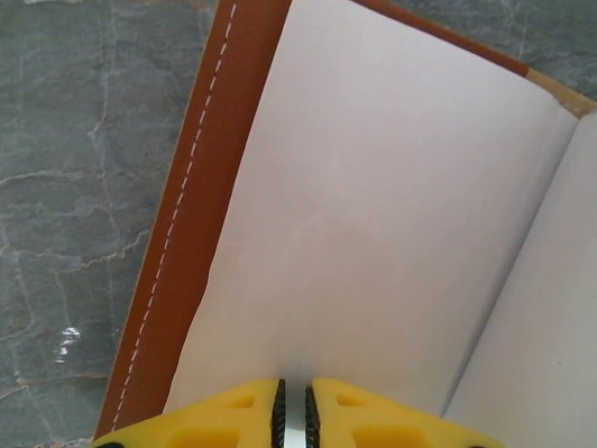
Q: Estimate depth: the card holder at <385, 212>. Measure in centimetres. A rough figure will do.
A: Approximately 9 centimetres.
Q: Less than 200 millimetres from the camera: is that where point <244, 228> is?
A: Yes.
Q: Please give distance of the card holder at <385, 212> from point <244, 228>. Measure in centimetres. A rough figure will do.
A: Approximately 3 centimetres.
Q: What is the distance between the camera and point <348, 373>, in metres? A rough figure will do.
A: Approximately 0.09 metres.
